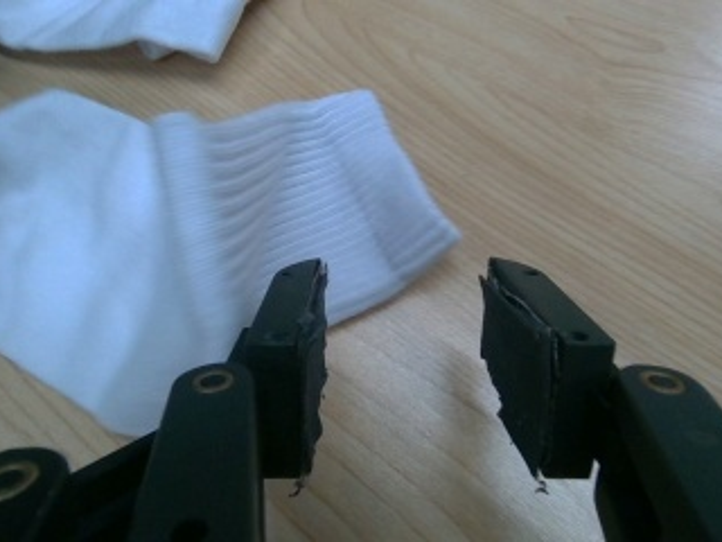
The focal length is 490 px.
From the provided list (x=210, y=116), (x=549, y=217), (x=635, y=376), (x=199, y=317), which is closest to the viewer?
(x=635, y=376)

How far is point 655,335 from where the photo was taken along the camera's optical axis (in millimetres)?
134

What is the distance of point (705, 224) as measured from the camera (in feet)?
0.481

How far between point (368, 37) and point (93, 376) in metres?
0.153

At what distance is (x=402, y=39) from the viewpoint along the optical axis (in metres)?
0.188

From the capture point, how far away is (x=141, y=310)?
14.5 centimetres

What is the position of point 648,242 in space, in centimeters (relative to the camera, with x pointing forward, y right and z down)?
(14.6, 8.6, -0.8)

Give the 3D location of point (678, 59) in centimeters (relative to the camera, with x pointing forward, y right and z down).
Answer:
(17.4, 11.4, -7.6)

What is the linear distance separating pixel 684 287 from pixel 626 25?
0.351 feet

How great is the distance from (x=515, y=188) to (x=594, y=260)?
1.29 inches

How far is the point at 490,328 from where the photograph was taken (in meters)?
0.096

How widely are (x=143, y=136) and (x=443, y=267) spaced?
108 mm

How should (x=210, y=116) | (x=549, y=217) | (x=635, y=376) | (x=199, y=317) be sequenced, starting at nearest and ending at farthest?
(x=635, y=376) < (x=199, y=317) < (x=549, y=217) < (x=210, y=116)

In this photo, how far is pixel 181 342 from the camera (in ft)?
0.418

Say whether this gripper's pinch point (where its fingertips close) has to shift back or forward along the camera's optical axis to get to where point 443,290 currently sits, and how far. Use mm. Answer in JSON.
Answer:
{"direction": "forward", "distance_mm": 32}

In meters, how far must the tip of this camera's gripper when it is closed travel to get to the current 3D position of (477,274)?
0.042

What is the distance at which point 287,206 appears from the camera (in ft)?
0.510

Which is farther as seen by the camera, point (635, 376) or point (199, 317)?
point (199, 317)

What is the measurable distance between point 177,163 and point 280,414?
10.8cm

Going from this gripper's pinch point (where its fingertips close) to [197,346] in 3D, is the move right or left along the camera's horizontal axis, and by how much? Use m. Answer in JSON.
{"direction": "left", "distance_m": 0.051}

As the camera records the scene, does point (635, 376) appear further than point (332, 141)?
No

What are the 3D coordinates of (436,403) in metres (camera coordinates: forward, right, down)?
(0.131, 0.020, 0.035)

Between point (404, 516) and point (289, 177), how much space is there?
10.4 cm

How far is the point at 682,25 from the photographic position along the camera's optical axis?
0.593 feet

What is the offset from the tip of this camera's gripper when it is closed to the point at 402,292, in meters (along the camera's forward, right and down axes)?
(0.032, 0.003, 0.000)

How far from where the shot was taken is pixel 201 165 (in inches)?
6.06

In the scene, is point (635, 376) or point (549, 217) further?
point (549, 217)
